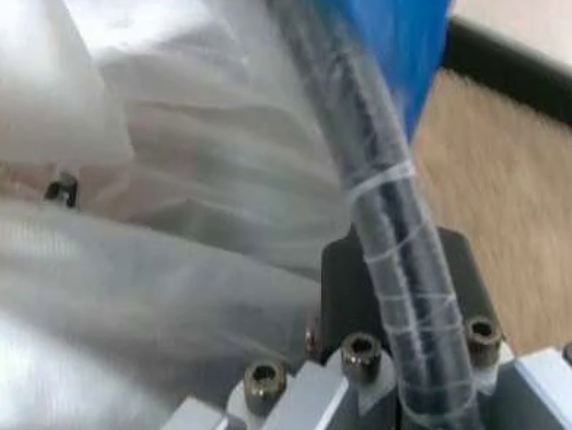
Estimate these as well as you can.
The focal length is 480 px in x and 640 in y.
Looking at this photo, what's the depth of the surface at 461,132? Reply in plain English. 18.5 in, roughly.
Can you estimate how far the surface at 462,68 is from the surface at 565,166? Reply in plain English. Somewhere around 5.0 in.
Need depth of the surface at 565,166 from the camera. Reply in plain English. Maybe 17.3 in.
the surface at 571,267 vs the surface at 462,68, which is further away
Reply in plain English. The surface at 462,68.
